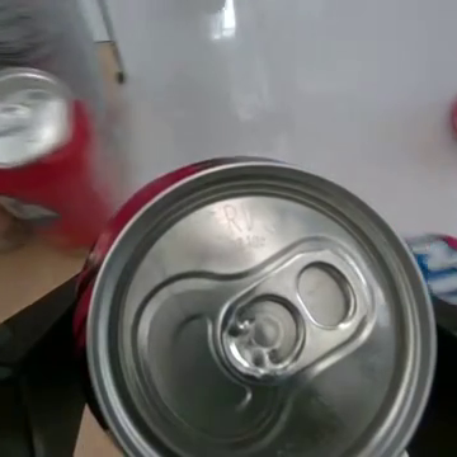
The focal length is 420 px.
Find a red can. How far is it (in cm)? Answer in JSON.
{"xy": [20, 132], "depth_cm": 18.2}
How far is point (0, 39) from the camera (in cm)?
18.8
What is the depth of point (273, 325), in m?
0.074
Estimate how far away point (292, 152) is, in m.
0.364
